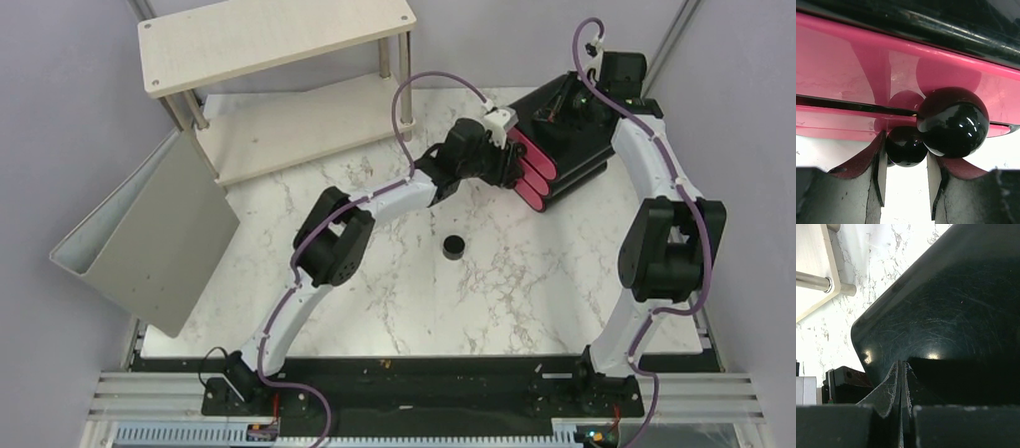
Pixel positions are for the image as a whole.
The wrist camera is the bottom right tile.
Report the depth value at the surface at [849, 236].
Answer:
Around 18 in.
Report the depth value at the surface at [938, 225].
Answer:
Around 13 in.
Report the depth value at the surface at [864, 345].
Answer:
Around 7 in.
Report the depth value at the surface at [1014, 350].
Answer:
Around 4 in.
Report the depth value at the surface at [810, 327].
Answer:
Around 21 in.
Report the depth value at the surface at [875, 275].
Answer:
Around 16 in.
